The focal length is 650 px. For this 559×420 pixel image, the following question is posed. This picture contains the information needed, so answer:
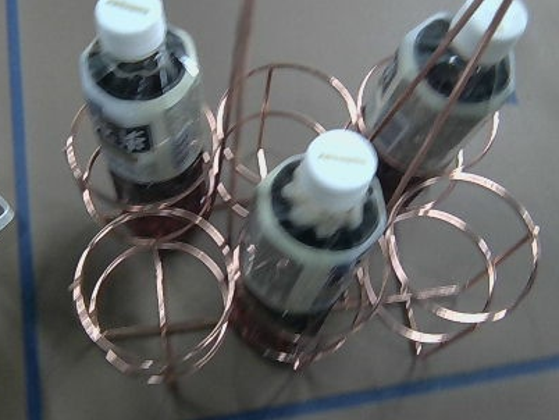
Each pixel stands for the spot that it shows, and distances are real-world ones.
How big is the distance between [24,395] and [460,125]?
0.321m

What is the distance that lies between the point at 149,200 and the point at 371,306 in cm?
18.1

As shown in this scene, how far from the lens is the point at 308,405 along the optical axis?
1.443 ft

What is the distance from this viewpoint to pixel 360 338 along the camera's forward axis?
46.3 centimetres

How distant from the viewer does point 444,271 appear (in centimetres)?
49.0

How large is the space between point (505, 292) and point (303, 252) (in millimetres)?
250

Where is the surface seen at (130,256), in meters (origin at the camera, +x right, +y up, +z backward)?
(-0.109, -0.034, -0.464)

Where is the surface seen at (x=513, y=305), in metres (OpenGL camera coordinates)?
(0.169, -0.069, -0.483)

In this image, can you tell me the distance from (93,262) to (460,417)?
27.8cm

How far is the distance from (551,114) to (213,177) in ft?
1.005

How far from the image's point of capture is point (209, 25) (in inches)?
21.69

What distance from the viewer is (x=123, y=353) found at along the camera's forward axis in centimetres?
43.7

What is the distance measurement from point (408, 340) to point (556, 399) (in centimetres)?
10.9

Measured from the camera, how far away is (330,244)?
29.7cm

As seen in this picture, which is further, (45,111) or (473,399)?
(45,111)

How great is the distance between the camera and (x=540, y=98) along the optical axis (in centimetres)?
56.0

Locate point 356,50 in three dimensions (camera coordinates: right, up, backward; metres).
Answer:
(0.065, 0.135, -0.558)

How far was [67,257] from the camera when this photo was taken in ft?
1.504

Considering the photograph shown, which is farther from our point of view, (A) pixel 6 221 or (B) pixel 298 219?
(A) pixel 6 221

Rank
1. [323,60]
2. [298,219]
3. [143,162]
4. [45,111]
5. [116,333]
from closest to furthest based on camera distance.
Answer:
[298,219] → [143,162] → [116,333] → [45,111] → [323,60]

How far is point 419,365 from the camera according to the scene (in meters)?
0.461

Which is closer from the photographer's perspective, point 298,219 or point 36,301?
point 298,219

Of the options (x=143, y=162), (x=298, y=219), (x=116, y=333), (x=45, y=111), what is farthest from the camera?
(x=45, y=111)
